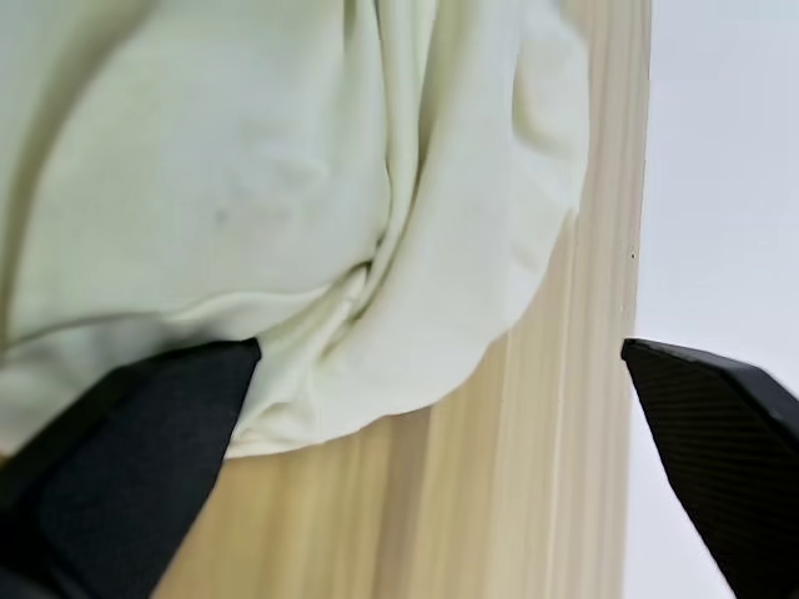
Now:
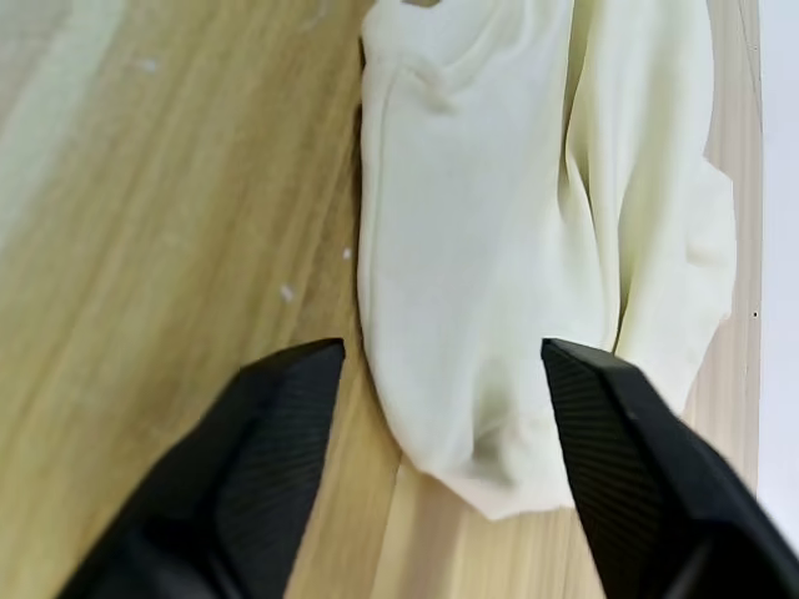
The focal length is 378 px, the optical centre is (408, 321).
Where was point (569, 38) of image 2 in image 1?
out of view
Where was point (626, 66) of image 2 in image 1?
out of view
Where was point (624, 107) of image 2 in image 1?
out of view
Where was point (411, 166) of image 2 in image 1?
out of view
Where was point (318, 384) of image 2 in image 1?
on the gripper
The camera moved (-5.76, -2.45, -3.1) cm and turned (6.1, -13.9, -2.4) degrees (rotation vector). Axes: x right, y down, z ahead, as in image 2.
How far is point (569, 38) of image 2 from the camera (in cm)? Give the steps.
Same point in image 1: out of view, so can't triangulate
Depth ≈ 17.1 cm
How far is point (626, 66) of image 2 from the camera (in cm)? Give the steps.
Same point in image 1: out of view, so can't triangulate
Depth ≈ 18.5 cm
